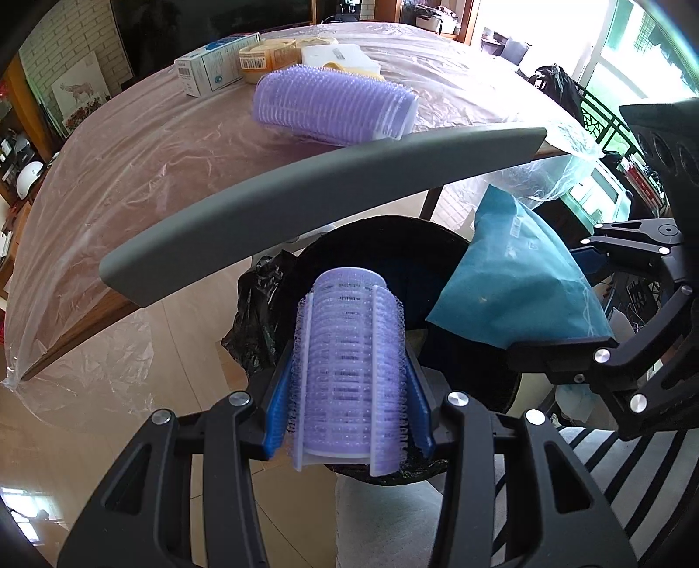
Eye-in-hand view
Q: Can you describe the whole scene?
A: A gripper holds a purple hair roller above a bin with a black liner, beside a table covered in clear plastic. Another purple roller and some small boxes sit on the table, while a second gripper on the right holds a blue packet. The floor is tiled, and bright light comes in from the upper right.
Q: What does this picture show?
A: Two grippers hold a purple hair roller and a blue packet near a plastic-covered table and a black-lined bin.
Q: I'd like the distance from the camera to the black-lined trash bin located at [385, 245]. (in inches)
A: 10.6
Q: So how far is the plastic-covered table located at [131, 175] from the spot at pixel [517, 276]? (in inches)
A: 9.2
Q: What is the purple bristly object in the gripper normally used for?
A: Curling hair
